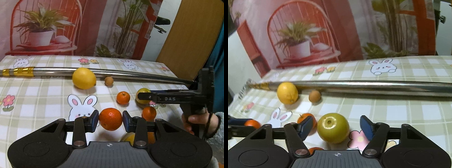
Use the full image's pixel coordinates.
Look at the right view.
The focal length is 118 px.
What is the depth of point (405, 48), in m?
0.451
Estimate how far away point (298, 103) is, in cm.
27.9
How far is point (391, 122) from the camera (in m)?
0.168
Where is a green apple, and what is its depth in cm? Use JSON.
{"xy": [333, 128], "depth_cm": 14.9}
